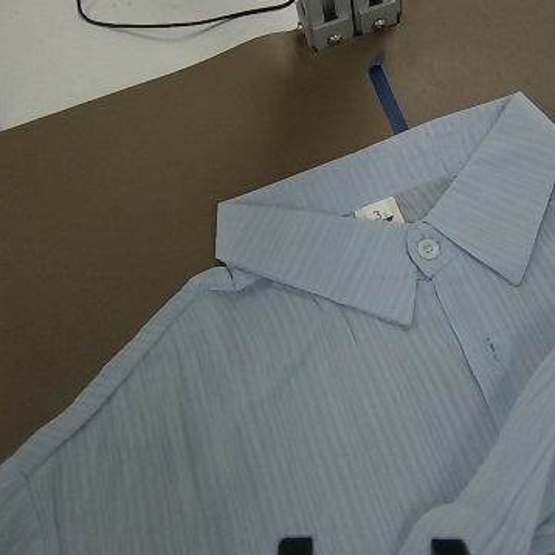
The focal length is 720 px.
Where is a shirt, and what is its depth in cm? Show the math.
Location: (327, 382)
Edge pixels: (236, 200), (474, 474)
Size in pixels = sqrt((474 - 236)^2 + (474 - 200)^2) = 363 px
Physical size ≈ 20.7 cm
Depth = focal length * physical size / size in pixels = 720 * 20.7 / 363 = 41.1 cm
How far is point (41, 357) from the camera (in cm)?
41.5
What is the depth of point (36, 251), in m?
0.453
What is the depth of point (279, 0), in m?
0.688
